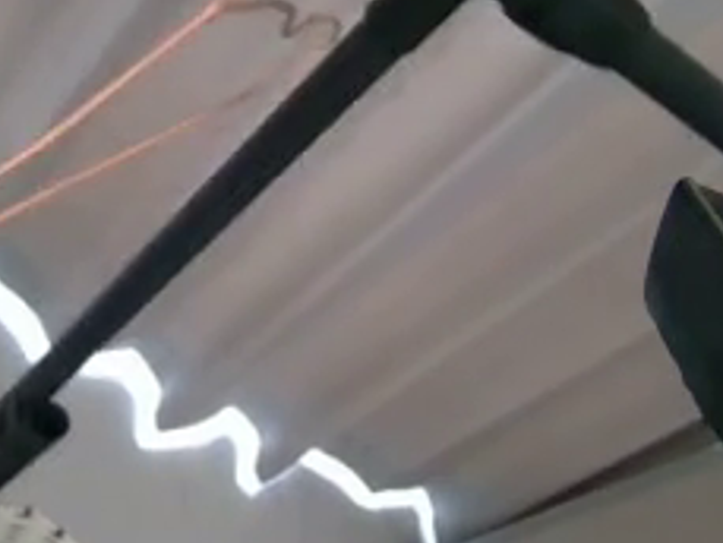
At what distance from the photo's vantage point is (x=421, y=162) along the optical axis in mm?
1172

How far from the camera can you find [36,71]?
107.6 centimetres

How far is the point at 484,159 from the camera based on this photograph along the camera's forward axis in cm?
116.0

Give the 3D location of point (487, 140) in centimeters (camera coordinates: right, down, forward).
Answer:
(13.2, -14.3, 114.1)

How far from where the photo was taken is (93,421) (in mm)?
1541

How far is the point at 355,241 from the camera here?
1.261 m

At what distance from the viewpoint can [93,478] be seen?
4.883 ft

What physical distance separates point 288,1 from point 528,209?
38.6 centimetres

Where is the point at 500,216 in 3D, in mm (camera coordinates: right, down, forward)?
(156, -65, 1225)

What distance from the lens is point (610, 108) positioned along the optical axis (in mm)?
1115

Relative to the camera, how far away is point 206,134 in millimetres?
1145

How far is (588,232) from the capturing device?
4.097 feet

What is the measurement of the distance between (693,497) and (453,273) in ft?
1.602

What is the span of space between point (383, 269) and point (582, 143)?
29.3 centimetres

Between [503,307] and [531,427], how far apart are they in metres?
0.285

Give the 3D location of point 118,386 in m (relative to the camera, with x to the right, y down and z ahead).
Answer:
(-0.394, 0.186, 1.606)
